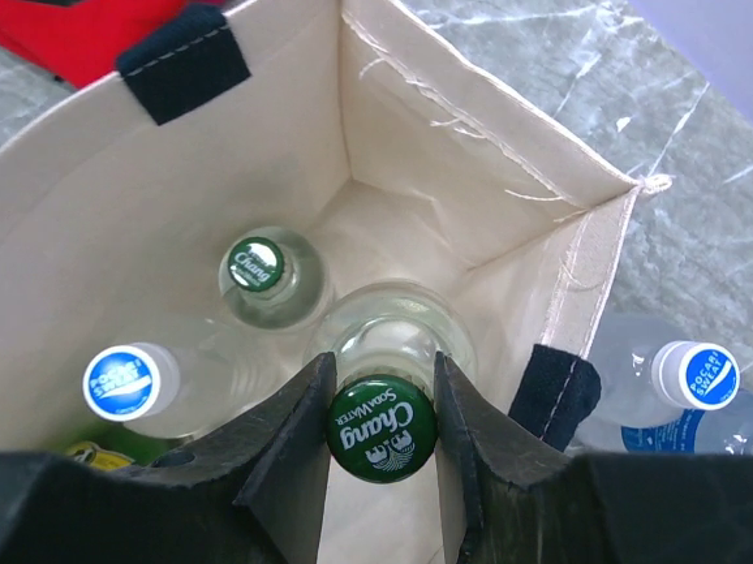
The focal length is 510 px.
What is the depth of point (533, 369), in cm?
17.7
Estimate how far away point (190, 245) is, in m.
0.28
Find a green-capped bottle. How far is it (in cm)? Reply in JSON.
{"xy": [275, 285], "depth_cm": 25.0}
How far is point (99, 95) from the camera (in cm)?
15.7
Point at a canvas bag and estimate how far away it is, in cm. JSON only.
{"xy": [364, 138], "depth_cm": 31.4}
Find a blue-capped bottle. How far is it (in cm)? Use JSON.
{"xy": [181, 377], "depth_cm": 21.6}
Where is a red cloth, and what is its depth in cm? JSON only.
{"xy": [77, 41], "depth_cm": 37.1}
